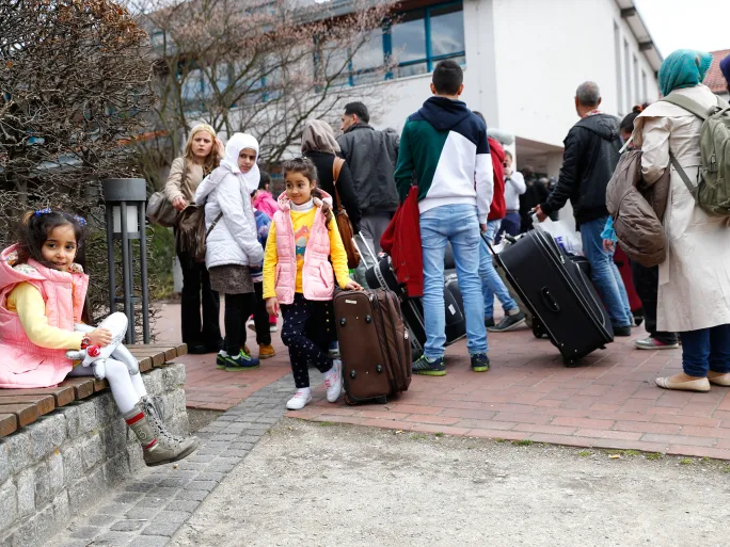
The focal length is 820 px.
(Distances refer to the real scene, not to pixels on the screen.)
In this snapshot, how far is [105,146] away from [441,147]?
6.97 ft

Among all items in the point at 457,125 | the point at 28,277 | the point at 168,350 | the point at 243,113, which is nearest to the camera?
the point at 28,277

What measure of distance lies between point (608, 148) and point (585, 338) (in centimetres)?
175

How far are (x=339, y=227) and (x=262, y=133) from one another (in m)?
10.5

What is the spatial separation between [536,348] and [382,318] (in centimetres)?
221

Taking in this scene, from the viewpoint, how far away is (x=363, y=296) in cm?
466

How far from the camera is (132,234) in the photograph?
477 cm

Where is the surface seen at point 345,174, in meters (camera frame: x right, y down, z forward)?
(-0.15, -0.73, 6.03)

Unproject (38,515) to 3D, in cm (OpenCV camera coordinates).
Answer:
(-118, 88, 296)

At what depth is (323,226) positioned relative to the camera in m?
4.94

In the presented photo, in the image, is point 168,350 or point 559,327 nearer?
point 168,350

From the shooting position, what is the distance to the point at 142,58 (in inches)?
198

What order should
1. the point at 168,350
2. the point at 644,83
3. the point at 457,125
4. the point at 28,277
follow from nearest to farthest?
1. the point at 28,277
2. the point at 168,350
3. the point at 457,125
4. the point at 644,83

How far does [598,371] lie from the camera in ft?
18.2

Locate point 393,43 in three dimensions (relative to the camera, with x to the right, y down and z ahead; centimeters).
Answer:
(64, -522, 1855)

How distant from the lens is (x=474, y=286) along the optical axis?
5568 millimetres

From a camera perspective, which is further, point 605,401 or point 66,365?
point 605,401

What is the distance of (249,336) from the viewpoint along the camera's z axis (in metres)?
8.30

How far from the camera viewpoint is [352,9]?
1675cm

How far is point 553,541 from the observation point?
9.39 ft

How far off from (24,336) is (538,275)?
135 inches

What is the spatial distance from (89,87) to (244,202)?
1.57 m

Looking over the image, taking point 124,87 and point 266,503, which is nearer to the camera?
point 266,503
